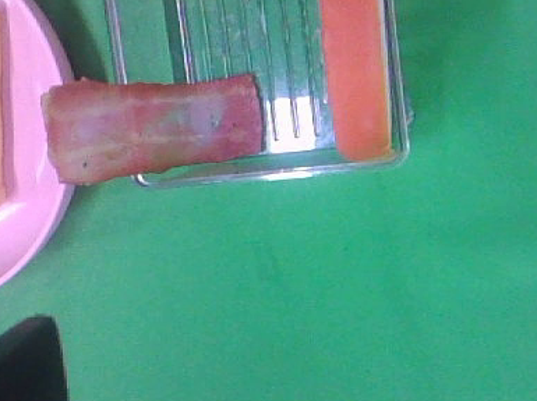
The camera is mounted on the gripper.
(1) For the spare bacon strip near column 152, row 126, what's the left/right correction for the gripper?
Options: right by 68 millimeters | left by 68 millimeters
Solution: left by 68 millimeters
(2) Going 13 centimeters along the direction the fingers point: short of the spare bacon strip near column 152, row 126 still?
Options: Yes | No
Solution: Yes
